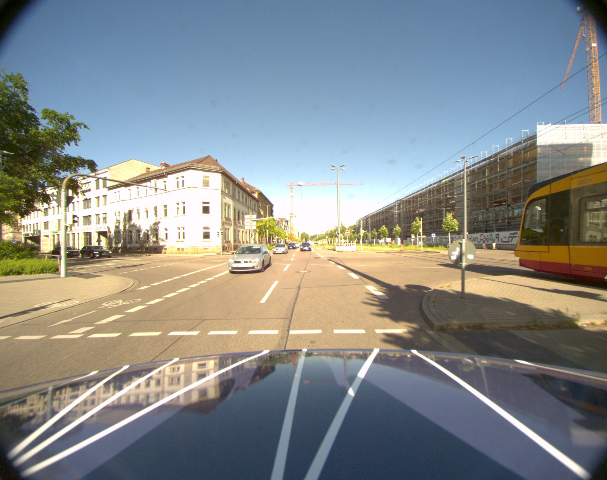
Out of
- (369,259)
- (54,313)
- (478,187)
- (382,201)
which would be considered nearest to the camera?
(54,313)

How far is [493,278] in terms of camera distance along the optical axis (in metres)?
8.35

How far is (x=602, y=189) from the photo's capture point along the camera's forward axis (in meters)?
5.29

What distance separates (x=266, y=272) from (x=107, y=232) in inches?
2000

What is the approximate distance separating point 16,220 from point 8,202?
4.03ft

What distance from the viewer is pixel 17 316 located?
17.7 feet

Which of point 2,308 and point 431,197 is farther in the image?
point 431,197

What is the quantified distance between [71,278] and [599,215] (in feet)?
65.5

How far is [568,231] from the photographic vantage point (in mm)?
6231

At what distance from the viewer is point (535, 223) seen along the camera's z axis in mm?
6943

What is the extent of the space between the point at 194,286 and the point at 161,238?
3026 centimetres

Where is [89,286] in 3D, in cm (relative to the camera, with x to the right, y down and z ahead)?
(-874, 181, 867)

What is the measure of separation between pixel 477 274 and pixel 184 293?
38.7 feet

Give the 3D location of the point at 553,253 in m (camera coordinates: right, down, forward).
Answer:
(7.43, 0.32, 6.36)

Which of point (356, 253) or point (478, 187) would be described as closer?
point (356, 253)

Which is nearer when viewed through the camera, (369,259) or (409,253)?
(369,259)

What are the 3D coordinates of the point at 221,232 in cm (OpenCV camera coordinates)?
(-1221, -147, 3121)

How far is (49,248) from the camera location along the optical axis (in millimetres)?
56131

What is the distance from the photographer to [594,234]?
5.56 metres

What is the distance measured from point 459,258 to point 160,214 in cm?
3867

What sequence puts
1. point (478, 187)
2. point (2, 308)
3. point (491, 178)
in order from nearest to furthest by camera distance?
point (2, 308), point (491, 178), point (478, 187)

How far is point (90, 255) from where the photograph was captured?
23.0m

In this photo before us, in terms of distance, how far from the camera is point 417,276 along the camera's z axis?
9.03 meters
